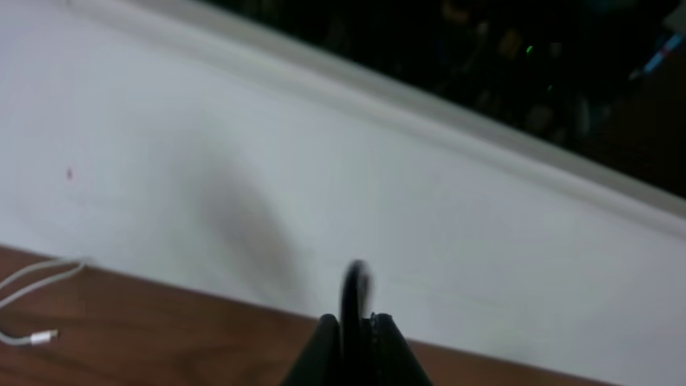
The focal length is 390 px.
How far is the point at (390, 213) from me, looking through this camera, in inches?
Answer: The camera is 17.2 in from the point at (390, 213).
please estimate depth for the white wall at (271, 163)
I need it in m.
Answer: Around 0.397 m.
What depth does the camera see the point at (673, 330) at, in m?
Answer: The camera is 0.588 m from the point at (673, 330).
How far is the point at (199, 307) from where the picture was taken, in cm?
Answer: It's 54.1 cm away.
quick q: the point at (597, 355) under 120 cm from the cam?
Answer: Yep.
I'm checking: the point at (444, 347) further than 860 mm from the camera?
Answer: Nope.
